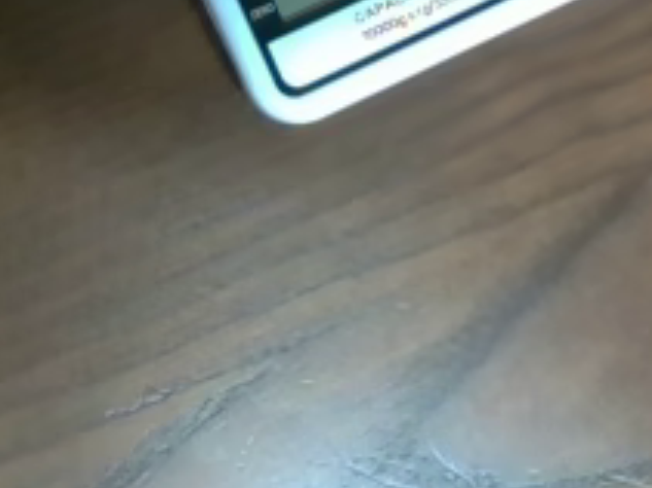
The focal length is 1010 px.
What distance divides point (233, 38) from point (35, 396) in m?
0.095

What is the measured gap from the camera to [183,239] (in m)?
0.239

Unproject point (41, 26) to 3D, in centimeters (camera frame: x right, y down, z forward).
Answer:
(-6.8, -5.2, 23.1)

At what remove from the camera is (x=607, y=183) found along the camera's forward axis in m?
0.258

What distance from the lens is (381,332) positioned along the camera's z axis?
0.815ft

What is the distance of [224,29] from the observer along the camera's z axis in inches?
8.71

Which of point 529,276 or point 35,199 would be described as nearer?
point 35,199

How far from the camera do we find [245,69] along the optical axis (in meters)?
0.223

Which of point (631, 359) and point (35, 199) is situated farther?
point (631, 359)

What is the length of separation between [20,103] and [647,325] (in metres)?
0.164

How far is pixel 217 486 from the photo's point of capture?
0.242m

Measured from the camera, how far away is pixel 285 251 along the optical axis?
243 mm

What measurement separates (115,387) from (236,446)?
3.2cm

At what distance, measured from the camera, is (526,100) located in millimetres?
253

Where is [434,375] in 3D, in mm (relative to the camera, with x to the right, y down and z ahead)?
(26, 31, 251)

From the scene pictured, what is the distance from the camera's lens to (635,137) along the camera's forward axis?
0.259 metres

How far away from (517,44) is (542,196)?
0.038 metres

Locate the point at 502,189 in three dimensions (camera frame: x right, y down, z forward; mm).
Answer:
(43, -14, 253)

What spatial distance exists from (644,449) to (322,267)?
94 mm
